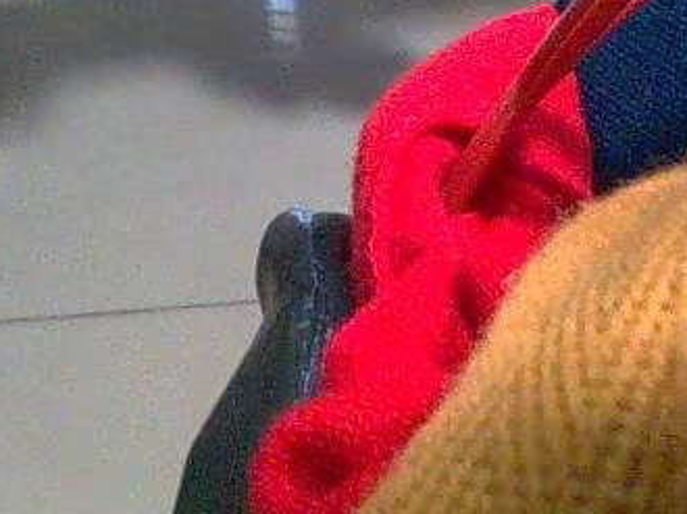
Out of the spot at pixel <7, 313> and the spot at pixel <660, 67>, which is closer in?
the spot at pixel <660, 67>
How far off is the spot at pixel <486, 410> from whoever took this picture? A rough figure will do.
roughly 5 cm
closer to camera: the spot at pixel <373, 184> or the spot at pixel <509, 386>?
the spot at pixel <509, 386>
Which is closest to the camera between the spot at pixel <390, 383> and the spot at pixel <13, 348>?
the spot at pixel <390, 383>
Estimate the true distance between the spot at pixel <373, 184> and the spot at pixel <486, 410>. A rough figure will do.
roughly 3 cm
